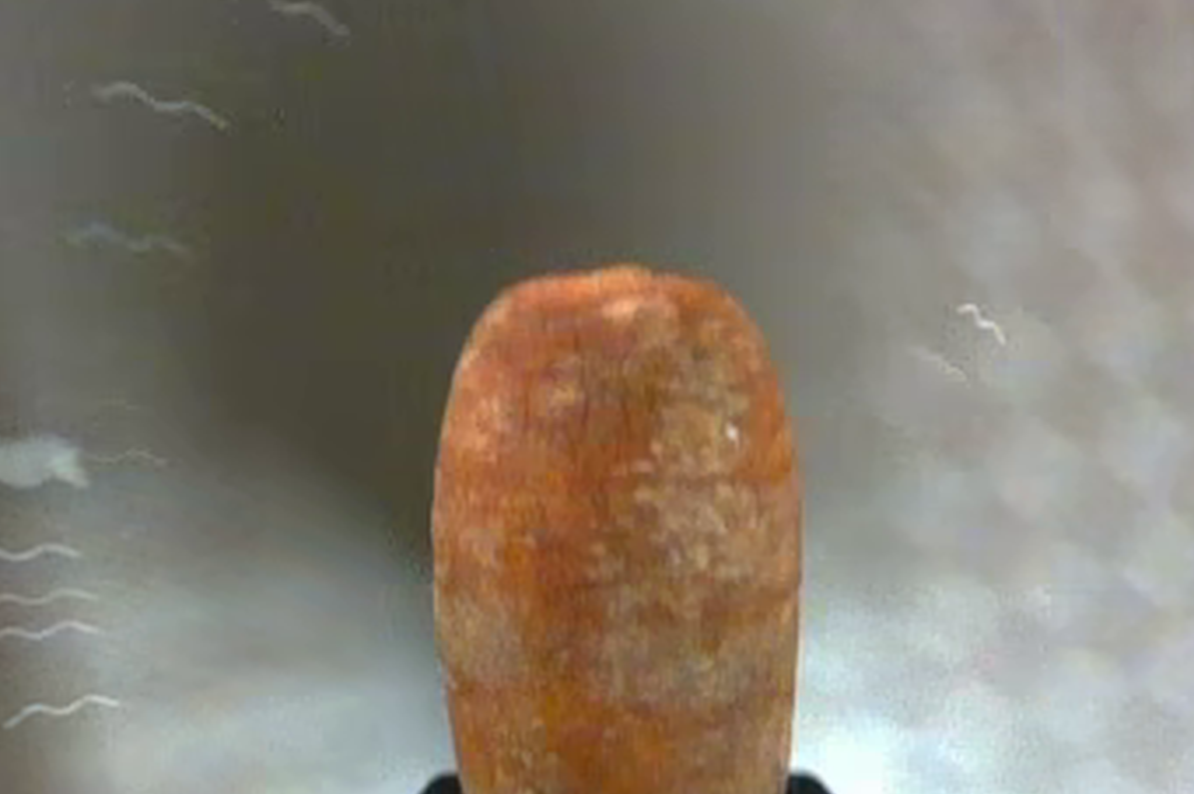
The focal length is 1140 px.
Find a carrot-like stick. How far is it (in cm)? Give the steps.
Location: (614, 505)
Opposite edges: (442, 662), (793, 662)
Size in the image = 793 - 442 = 351 px
Actual size ≈ 2.4 cm
Depth = focal length · actual size / size in the image = 1140 · 2.4 / 351 = 7.8 cm
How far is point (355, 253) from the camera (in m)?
0.160
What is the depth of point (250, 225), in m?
0.158
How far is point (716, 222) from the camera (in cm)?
16.5
